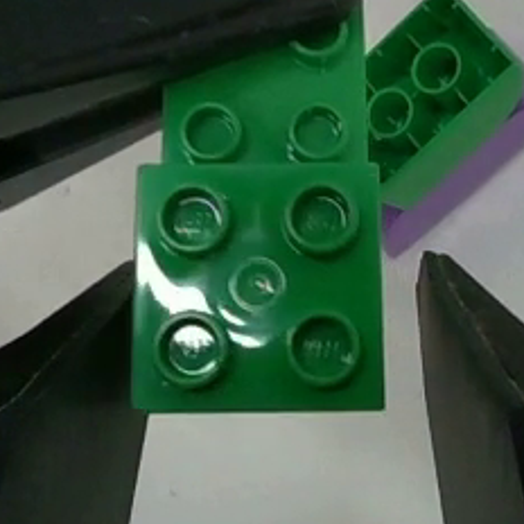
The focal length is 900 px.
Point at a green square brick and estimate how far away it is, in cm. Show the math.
Position in the image: (256, 301)
Endpoints: (258, 166), (258, 409)
Span in pixels = 409 - 166 = 243 px
True span ≈ 3.3 cm
Depth = focal length * true span / span in pixels = 900 * 3.3 / 243 = 12.2 cm
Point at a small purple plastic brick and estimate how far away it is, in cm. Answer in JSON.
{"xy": [407, 224], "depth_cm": 24.9}
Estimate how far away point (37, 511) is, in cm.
8.6
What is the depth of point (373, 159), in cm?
22.4
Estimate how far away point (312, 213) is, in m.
0.126
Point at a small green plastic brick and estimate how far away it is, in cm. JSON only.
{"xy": [446, 82], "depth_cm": 22.4}
